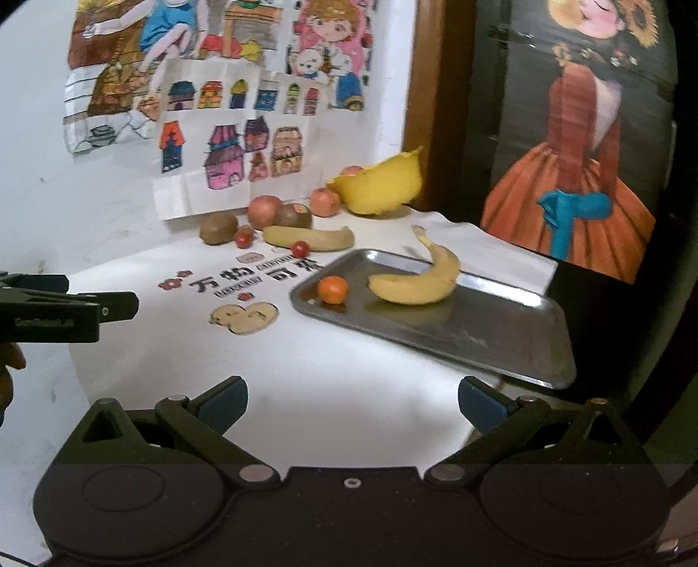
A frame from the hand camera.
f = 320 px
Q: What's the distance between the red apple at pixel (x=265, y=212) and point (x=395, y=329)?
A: ~13.2 inches
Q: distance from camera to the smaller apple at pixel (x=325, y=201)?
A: ~24.7 inches
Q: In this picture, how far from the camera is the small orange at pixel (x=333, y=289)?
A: ~13.6 inches
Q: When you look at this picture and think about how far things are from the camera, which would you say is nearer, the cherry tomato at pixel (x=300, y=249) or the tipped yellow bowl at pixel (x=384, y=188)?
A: the cherry tomato
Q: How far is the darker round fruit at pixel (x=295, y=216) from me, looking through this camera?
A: ~20.1 inches
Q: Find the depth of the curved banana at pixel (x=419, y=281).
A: ~14.3 inches
